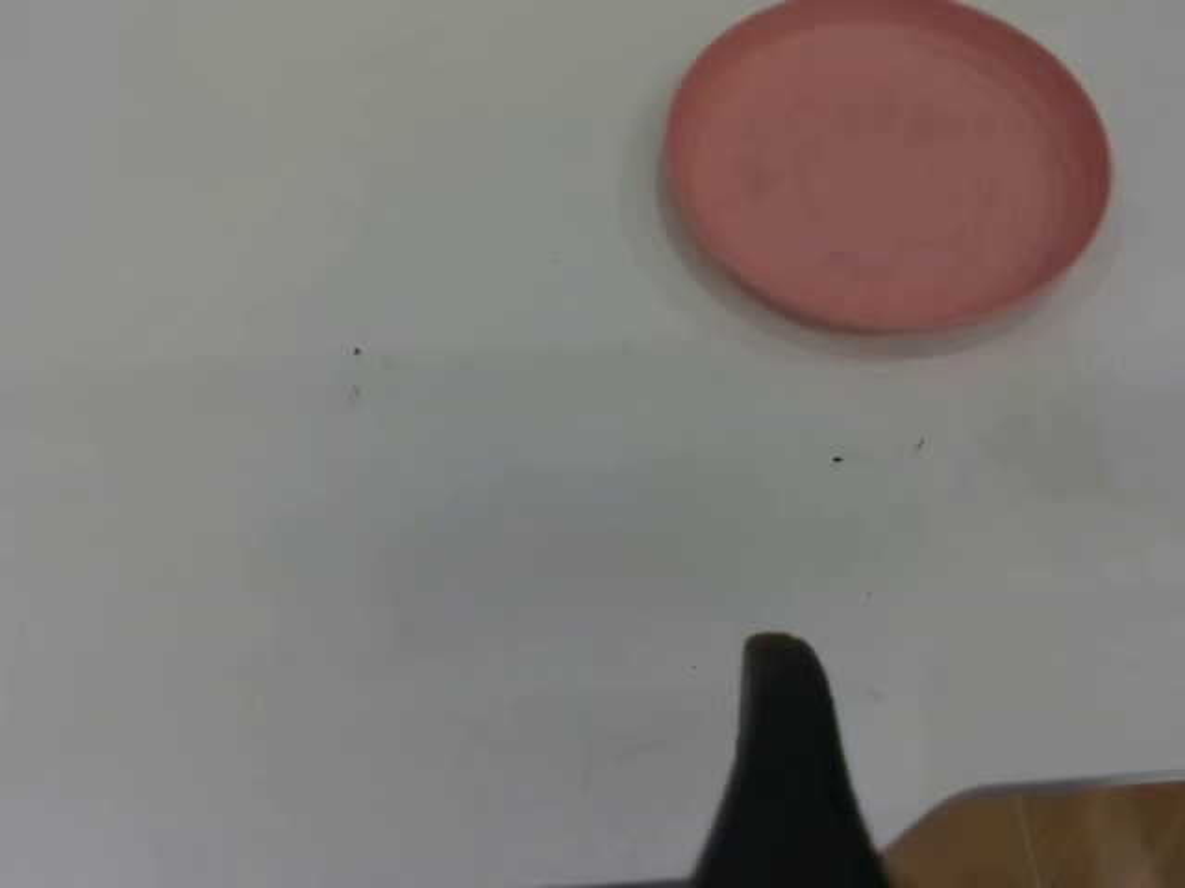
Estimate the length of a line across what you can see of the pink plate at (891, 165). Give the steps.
Physical size ~ 19.8 cm
Edge pixels: (669, 166), (1110, 166)
Size in the image = 1110 - 669 = 441 px
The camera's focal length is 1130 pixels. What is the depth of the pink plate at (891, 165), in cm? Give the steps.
Distance from the camera = focal length * physical size / size in the image = 1130 * 19.8 / 441 = 50.7 cm
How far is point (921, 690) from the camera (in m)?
0.429
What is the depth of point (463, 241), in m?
0.521
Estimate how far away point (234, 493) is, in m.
0.469
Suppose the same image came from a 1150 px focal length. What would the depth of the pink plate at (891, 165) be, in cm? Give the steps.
Distance from the camera = focal length * physical size / size in the image = 1150 * 19.8 / 441 = 51.6 cm
